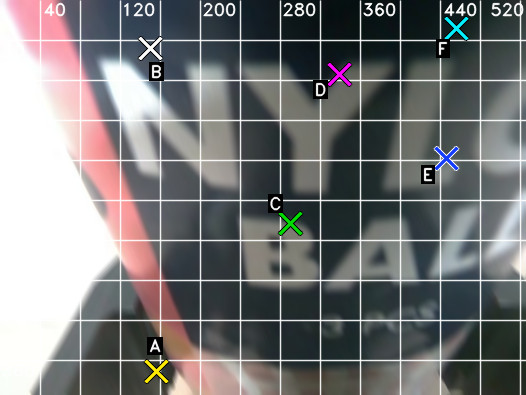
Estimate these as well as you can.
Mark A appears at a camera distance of 6.5 cm.
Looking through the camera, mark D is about 3.2 cm away.
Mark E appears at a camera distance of 3.7 cm.
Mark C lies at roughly 4.1 cm from the camera.
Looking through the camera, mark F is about 3.0 cm away.
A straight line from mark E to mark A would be 6.4 cm long.
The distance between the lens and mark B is 3.3 cm.
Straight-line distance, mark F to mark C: 2.7 cm.
